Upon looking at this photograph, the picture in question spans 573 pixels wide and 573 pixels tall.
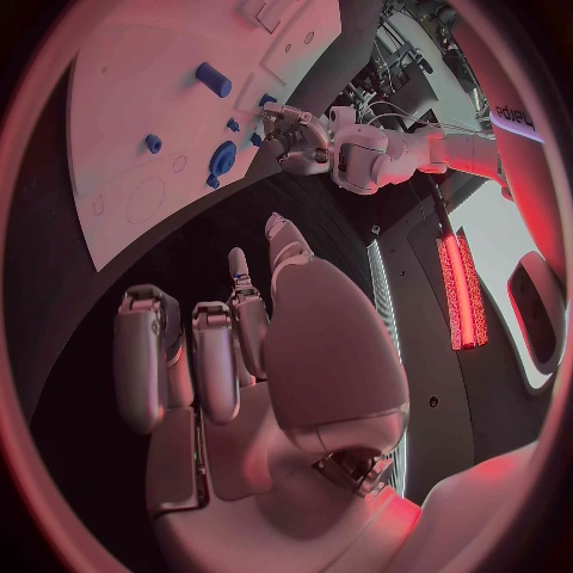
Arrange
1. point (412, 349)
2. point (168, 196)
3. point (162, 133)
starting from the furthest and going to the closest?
1. point (412, 349)
2. point (168, 196)
3. point (162, 133)

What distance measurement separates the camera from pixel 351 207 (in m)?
2.472

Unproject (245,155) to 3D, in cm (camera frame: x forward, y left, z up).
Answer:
(33.4, 8.9, 25.3)

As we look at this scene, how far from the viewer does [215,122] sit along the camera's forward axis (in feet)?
0.576

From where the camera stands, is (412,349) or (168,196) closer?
(168,196)

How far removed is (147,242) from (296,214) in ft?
4.525

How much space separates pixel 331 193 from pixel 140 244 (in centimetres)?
280.5

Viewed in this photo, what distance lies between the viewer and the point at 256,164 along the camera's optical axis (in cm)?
44.0

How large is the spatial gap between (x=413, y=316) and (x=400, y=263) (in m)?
0.729

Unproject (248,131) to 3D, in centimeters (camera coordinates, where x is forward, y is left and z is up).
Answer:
(26.7, 6.8, 25.3)

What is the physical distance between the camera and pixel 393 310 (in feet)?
4.954

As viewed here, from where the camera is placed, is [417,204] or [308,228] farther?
[417,204]

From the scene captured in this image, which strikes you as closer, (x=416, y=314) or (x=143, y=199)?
(x=143, y=199)

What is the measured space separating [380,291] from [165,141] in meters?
2.203

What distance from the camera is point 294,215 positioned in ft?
4.684

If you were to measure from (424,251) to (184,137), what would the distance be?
89.34 inches

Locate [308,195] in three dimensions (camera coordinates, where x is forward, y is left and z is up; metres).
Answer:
(1.825, -0.321, 0.891)

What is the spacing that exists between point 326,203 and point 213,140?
222.9 centimetres

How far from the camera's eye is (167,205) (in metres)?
0.212

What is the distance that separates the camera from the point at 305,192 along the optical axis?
69.75 inches

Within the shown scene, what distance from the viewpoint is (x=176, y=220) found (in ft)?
0.921

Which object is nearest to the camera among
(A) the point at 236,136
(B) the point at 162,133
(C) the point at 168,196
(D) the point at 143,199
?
(B) the point at 162,133

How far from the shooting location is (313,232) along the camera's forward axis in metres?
1.567
